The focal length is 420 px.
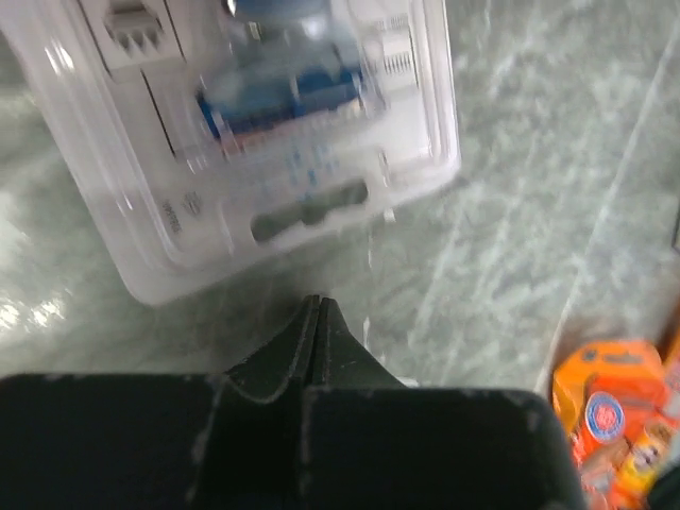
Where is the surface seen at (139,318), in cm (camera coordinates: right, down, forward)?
(-6.1, 1.8, 12.6)

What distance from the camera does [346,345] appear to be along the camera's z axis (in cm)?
9.7

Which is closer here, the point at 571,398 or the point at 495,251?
the point at 495,251

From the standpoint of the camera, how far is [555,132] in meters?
0.20

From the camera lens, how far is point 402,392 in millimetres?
33

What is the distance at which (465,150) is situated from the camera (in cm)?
17.2

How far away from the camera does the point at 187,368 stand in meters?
0.14

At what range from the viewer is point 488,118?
0.17 m

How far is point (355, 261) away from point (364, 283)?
10 mm

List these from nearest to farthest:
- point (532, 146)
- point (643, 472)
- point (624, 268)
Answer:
point (532, 146), point (624, 268), point (643, 472)

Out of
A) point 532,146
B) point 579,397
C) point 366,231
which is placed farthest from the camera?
point 579,397

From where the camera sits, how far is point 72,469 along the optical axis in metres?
0.03

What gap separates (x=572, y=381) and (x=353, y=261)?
166mm

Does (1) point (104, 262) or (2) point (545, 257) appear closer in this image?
(1) point (104, 262)

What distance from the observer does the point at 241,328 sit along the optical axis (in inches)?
5.62

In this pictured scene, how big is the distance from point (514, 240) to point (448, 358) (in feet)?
0.21

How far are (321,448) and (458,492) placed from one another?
0.01 metres

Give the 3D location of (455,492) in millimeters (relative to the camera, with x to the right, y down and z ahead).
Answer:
(8, 16, 29)

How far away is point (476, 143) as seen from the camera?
17.4 centimetres

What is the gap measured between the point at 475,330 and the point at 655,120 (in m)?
0.17

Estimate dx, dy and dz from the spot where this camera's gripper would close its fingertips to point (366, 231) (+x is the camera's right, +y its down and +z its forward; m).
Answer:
(0.016, -0.028, 0.009)

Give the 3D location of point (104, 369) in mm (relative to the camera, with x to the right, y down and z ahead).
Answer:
(-71, 34, 124)

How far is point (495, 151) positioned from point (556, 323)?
112 mm

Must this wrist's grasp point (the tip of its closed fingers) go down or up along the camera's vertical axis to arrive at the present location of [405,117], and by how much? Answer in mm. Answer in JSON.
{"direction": "up", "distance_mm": 63}

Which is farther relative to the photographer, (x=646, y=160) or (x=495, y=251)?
(x=646, y=160)

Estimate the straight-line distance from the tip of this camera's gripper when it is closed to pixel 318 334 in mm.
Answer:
43

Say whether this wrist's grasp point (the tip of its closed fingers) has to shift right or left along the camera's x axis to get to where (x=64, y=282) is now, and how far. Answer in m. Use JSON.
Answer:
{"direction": "left", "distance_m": 0.070}
